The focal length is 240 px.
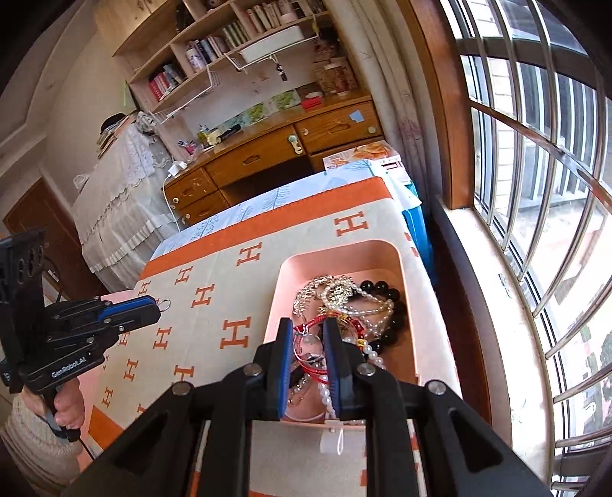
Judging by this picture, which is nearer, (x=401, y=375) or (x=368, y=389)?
(x=368, y=389)

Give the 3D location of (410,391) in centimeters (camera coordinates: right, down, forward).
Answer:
(3.7, 4.6, 6.8)

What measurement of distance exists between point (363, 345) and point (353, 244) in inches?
4.13

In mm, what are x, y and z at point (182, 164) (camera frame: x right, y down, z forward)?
(-695, -556, 1092)

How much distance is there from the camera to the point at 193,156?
120.8 cm

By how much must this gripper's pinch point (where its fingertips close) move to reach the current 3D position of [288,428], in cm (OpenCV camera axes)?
(-1.8, 11.8, 4.9)

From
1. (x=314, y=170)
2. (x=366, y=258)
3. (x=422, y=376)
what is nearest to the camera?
(x=422, y=376)

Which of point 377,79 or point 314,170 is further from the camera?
point 314,170

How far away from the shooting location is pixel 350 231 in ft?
1.07

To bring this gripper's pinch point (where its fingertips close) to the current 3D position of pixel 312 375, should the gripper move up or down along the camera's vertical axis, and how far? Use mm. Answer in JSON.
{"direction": "down", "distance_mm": 57}

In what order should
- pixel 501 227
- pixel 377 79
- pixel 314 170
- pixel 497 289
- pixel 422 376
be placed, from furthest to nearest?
pixel 314 170 > pixel 377 79 > pixel 501 227 > pixel 497 289 > pixel 422 376

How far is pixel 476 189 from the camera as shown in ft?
2.08

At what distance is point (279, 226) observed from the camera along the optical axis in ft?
1.35

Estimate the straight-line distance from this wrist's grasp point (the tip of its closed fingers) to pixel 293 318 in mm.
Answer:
125

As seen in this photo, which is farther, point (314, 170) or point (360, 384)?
point (314, 170)

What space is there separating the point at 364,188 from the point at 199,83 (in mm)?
1359

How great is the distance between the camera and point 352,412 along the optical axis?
0.07 metres

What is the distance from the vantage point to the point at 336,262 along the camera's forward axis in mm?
263

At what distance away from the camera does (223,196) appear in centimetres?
113.8

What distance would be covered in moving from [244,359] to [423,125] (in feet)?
3.12

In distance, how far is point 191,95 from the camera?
42.87 inches

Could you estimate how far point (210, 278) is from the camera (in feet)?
1.28

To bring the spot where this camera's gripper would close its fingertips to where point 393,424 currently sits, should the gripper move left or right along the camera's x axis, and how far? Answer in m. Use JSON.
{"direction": "right", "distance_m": 0.023}

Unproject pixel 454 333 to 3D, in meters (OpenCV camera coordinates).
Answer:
(0.545, 0.256, 0.710)

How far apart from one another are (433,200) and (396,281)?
86.6cm

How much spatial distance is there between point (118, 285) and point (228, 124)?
177.1 centimetres

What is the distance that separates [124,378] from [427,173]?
4.026ft
